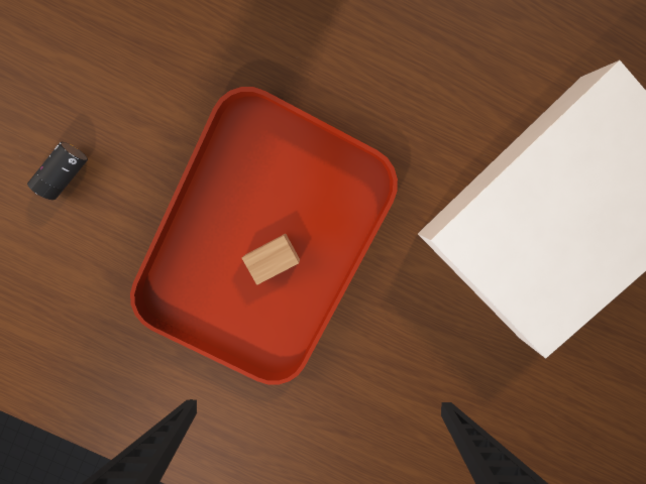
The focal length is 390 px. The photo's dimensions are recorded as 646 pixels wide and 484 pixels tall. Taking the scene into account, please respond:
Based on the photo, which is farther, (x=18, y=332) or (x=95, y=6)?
(x=18, y=332)

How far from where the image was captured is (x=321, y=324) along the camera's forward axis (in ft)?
1.277

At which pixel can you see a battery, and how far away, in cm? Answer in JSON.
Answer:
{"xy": [57, 170], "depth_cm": 35.8}

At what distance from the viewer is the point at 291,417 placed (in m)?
0.417

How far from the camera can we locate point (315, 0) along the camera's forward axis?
36.0 centimetres

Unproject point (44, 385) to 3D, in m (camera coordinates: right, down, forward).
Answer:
(-0.293, 0.151, 0.414)

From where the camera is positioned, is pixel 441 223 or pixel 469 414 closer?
pixel 441 223

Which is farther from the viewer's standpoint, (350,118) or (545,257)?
(350,118)

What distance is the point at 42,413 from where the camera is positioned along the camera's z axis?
418mm

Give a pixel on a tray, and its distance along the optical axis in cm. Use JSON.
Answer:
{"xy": [245, 207], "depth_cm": 38.4}

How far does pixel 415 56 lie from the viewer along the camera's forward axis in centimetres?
36.6

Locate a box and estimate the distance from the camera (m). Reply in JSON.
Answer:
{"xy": [556, 213], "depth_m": 0.335}

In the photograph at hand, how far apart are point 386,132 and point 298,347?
23.1 cm

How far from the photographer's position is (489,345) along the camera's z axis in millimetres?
404

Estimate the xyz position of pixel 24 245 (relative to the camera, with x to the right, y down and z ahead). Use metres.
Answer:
(-0.298, 0.004, 0.393)

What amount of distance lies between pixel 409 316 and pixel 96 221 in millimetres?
327

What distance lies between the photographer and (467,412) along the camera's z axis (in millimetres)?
415

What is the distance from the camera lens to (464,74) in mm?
368

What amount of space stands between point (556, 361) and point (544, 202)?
0.595ft

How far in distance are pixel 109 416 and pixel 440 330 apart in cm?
36.1

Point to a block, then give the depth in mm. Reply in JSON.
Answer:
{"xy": [271, 259], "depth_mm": 371}
